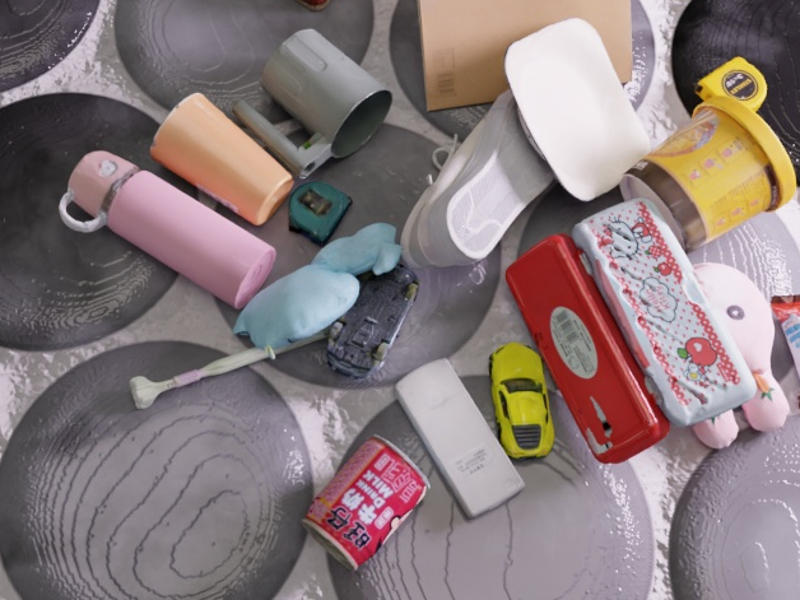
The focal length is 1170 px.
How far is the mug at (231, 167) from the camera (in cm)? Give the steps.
Edges: (167, 116), (277, 208)
Physical size ≈ 13.6 cm
Apparent size = √((277 - 167)² + (208 - 116)²) = 143 px
Distance = focal length × physical size / apparent size = 1170 × 13.6 / 143 = 111.3 cm
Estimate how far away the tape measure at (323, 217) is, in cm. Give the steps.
Edges: (328, 183), (301, 235)
Physical size ≈ 5.5 cm
Apparent size = √((328 - 301)² + (235 - 183)²) = 59 px
Distance = focal length × physical size / apparent size = 1170 × 5.5 / 59 = 109.1 cm
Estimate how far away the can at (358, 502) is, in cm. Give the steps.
Edges: (408, 457), (324, 548)
Physical size ≈ 10.2 cm
Apparent size = √((408 - 324)² + (548 - 457)²) = 124 px
Distance = focal length × physical size / apparent size = 1170 × 10.2 / 124 = 96.2 cm
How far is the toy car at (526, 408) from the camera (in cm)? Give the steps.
Edges: (511, 342), (530, 459)
Physical size ≈ 10.3 cm
Apparent size = √((530 - 511)² + (459 - 342)²) = 119 px
Distance = focal length × physical size / apparent size = 1170 × 10.3 / 119 = 101.3 cm
